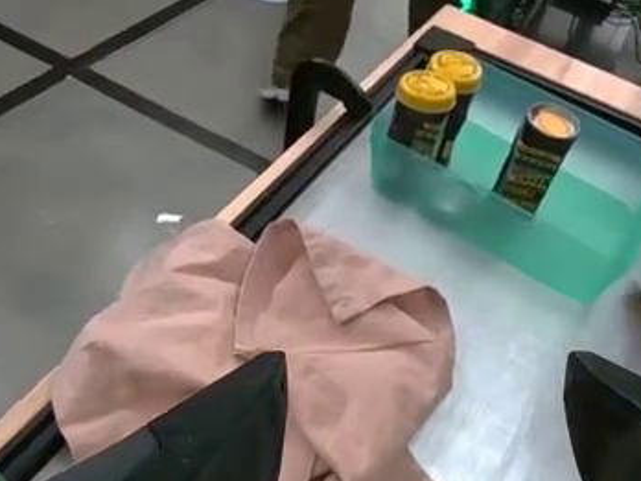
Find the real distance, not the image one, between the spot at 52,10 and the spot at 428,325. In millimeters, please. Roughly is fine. 2339 millimeters.
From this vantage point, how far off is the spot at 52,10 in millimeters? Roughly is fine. 2333 millimeters.
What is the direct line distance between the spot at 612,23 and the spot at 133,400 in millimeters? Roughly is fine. 3087 millimeters.
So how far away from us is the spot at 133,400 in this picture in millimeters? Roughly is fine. 393 millimeters.
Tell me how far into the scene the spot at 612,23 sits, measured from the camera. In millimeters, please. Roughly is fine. 2812 millimeters.
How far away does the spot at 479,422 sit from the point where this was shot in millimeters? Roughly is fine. 421 millimeters.
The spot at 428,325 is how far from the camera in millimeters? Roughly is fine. 452 millimeters.
